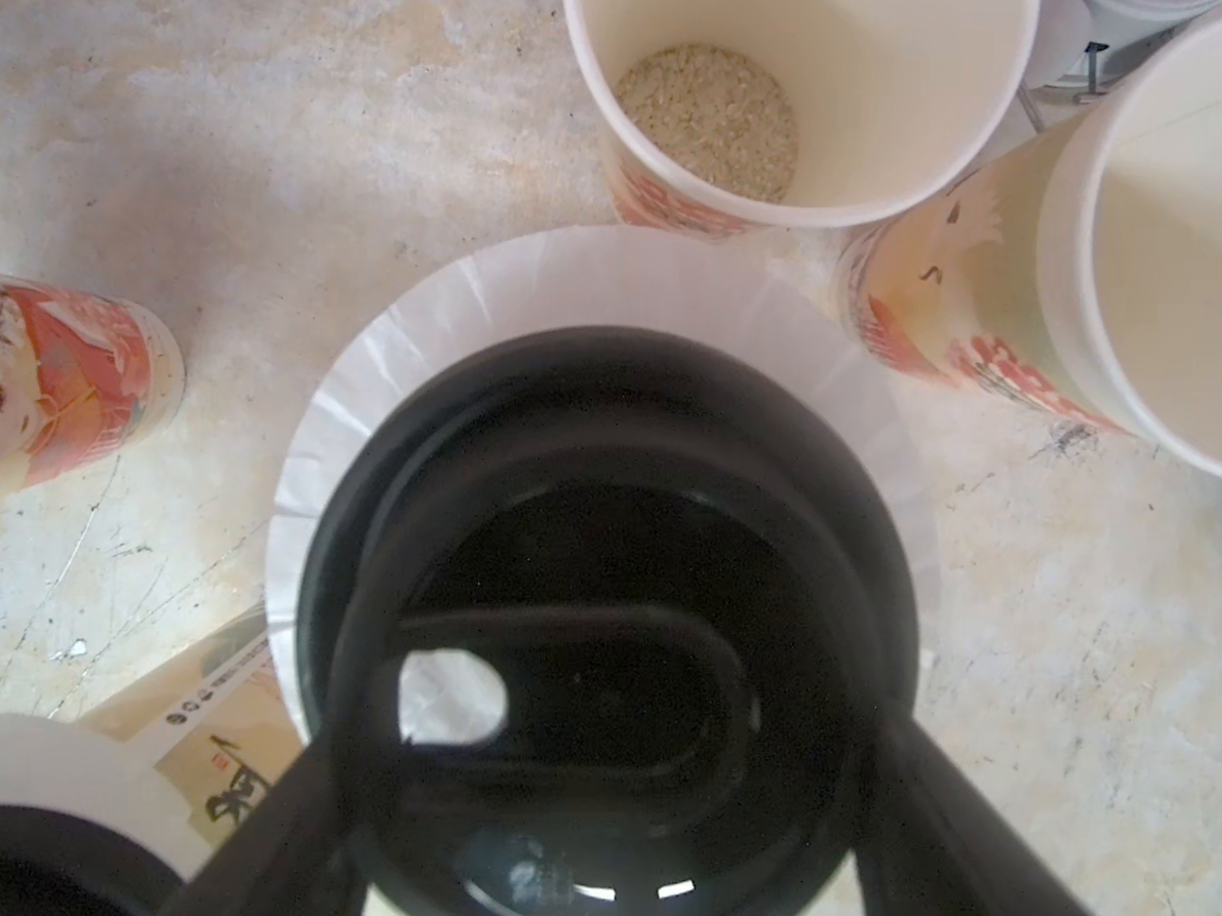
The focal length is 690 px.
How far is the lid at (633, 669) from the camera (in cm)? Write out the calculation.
Real size ≈ 7.9 cm
Edge pixels: (315, 541), (862, 761)
Size in the image = √((862 - 315)² + (761 - 541)²) = 590 px
Distance from the camera = focal length · real size / size in the image = 690 · 7.9 / 590 = 9.2 cm
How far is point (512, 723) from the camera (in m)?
0.091
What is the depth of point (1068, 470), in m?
0.309
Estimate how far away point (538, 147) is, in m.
0.293
